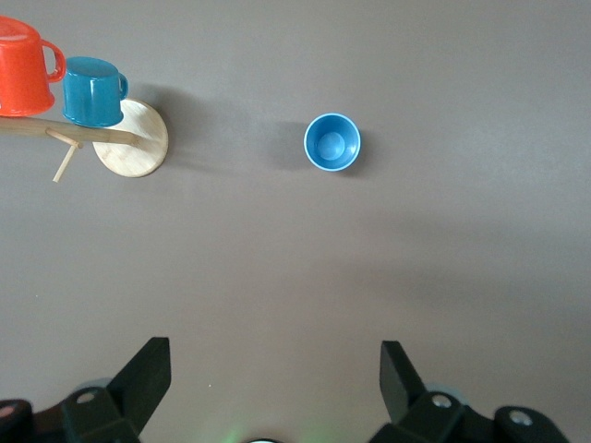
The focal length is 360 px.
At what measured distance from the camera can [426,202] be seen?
1.986 feet

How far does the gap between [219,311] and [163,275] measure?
0.12 meters

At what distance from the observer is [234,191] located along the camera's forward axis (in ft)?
2.04

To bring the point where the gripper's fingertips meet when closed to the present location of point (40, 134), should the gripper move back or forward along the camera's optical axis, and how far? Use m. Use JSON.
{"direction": "forward", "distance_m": 0.243}

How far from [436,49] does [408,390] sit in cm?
58.6

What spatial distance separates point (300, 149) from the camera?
60.2cm

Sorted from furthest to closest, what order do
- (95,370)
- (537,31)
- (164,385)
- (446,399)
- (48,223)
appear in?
(95,370) > (48,223) > (537,31) > (164,385) > (446,399)

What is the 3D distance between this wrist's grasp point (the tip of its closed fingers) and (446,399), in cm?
7.9

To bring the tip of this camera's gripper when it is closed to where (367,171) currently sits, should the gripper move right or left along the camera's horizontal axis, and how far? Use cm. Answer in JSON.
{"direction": "right", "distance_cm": 12.6}

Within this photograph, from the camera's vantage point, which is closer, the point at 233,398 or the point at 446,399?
the point at 446,399

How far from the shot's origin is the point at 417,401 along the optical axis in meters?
0.11

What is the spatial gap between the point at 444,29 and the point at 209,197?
46.8cm

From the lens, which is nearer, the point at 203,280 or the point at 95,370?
the point at 203,280

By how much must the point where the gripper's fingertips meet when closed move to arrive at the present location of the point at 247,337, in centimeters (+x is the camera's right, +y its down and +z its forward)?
(-8.6, 14.7, 50.6)

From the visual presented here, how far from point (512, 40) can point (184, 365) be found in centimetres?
79.9

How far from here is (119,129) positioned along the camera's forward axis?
601mm

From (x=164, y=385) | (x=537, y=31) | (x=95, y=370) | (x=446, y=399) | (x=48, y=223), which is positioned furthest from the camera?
(x=95, y=370)

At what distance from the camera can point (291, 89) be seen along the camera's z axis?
58.6 cm

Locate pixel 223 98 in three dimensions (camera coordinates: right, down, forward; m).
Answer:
(-0.124, -0.212, 0.595)

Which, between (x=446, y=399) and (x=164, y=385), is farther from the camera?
(x=164, y=385)

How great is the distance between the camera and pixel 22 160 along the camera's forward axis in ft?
2.08

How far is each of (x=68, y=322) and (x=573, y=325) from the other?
934mm

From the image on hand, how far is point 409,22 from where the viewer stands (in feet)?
1.83

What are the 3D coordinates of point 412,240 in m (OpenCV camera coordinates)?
(0.197, 0.026, 0.618)

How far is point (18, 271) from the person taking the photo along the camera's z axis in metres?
0.67

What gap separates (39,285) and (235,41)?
22.79 inches

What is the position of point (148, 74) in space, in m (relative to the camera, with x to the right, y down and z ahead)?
(-0.252, -0.253, 0.595)
